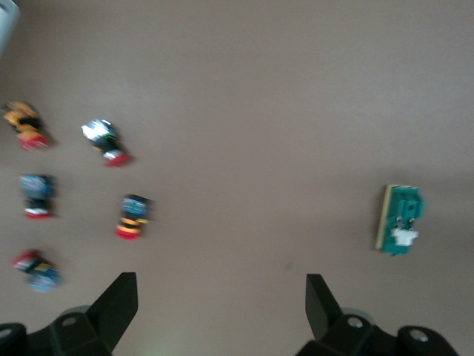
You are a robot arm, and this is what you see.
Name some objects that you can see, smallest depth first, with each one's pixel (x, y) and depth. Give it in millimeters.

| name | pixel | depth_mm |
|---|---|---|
| small toy figure | [23, 118] | 477 |
| small toy figure | [102, 135] | 482 |
| white plastic object | [403, 237] | 488 |
| small toy figure | [37, 190] | 495 |
| small toy figure | [135, 208] | 498 |
| small toy figure | [43, 276] | 525 |

